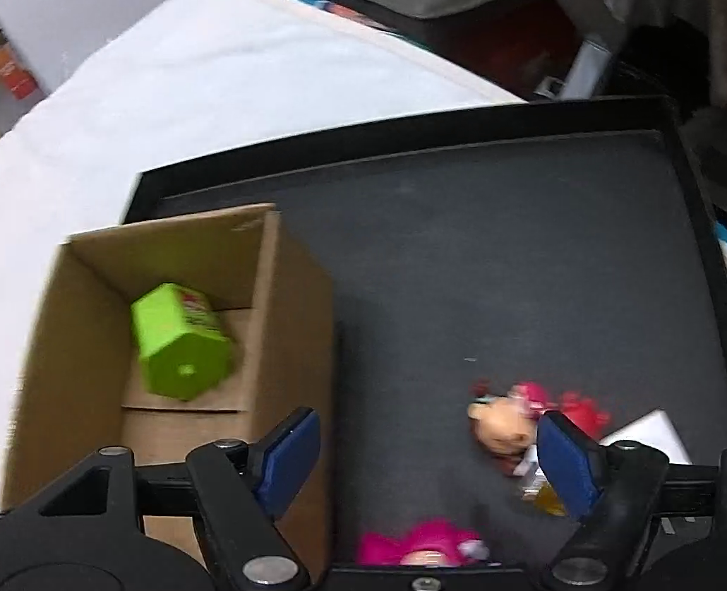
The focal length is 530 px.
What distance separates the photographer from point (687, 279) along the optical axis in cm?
26.6

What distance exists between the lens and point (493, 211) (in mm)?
323

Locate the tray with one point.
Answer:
(518, 265)

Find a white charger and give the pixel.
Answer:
(659, 434)

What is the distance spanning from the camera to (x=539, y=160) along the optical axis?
12.99 inches

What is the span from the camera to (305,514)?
23.3 cm

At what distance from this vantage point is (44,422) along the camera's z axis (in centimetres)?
25.4

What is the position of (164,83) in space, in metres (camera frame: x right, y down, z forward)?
(-0.231, -0.236, 0.533)

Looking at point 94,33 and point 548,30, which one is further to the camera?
point 94,33

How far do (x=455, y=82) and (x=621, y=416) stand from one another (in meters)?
0.282

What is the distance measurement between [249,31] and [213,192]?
24.9 centimetres

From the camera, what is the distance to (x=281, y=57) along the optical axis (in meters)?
0.483

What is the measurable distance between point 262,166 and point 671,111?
0.293 m

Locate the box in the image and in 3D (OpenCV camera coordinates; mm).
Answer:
(299, 321), at (-31, 12, 250)

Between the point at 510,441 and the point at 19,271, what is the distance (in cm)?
48.1

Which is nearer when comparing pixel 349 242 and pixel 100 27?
pixel 349 242

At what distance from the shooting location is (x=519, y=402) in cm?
23.5

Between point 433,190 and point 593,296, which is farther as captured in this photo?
point 433,190

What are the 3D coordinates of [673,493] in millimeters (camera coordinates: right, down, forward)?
(55, 36, 78)

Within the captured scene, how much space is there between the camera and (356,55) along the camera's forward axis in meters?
0.445

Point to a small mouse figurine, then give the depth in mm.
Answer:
(507,416), 236 mm

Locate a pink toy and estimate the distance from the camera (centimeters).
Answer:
(423, 544), 21.8 centimeters
